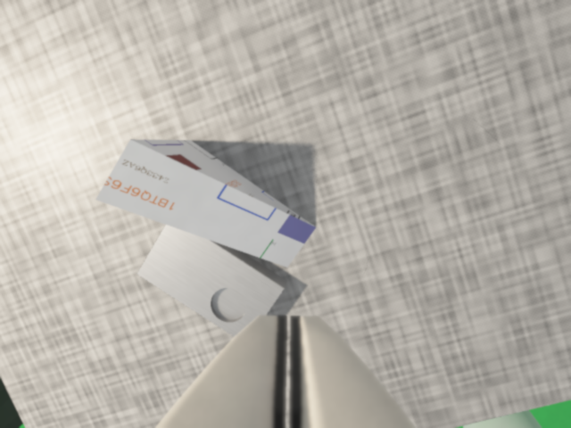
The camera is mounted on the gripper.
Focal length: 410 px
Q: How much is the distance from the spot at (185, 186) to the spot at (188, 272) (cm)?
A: ~9.2 cm
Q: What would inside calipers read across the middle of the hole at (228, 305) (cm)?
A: ~2.8 cm
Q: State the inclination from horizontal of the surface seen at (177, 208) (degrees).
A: ~39 degrees
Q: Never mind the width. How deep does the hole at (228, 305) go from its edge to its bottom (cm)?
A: ~0.5 cm
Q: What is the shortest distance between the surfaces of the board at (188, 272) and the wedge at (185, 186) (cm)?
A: ~0.9 cm
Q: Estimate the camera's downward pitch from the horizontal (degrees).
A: ~78 degrees
